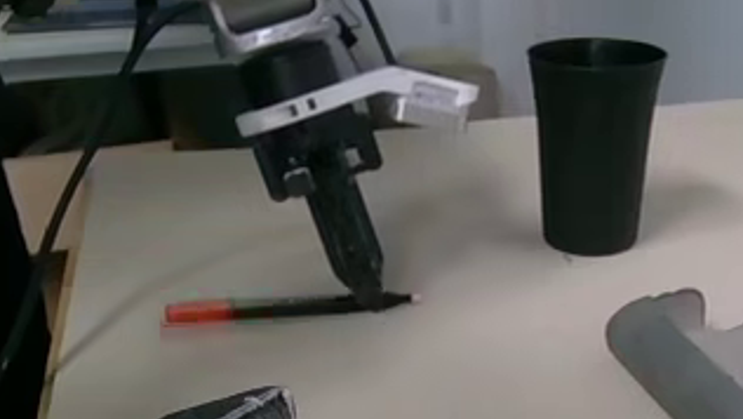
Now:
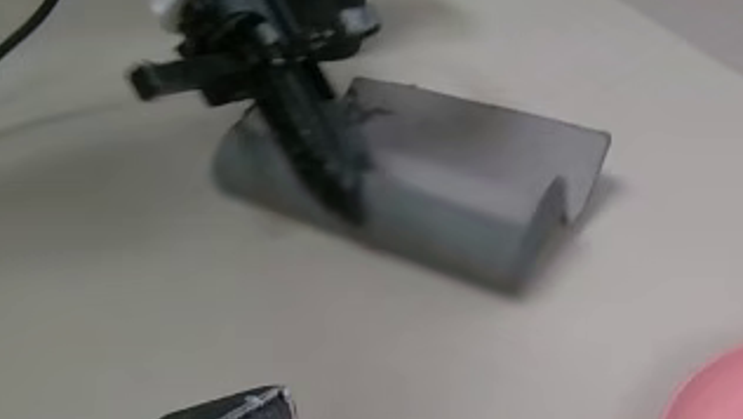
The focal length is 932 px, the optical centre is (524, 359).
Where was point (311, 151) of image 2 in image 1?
moved
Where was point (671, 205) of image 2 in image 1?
out of view
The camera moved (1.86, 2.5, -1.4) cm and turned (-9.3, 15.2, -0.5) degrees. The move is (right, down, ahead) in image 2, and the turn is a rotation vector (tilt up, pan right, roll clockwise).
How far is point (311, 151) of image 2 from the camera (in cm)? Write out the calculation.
Match in image 1: it moved, so can't triangulate
Depth ≈ 38.5 cm
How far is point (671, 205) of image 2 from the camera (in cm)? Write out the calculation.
Match in image 1: out of view, so can't triangulate
Depth ≈ 48.0 cm
